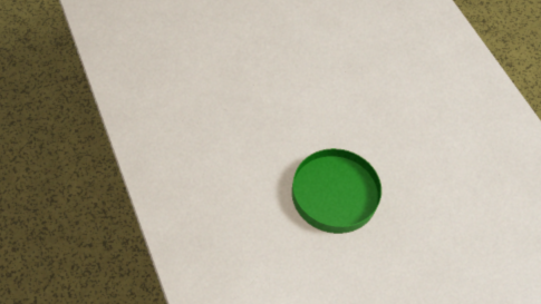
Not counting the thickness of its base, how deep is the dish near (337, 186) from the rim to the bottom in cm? 2.1 centimeters
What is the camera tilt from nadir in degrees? 32°
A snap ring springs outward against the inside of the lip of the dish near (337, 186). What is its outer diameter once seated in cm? 12.9 centimeters
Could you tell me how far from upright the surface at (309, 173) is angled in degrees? 90°
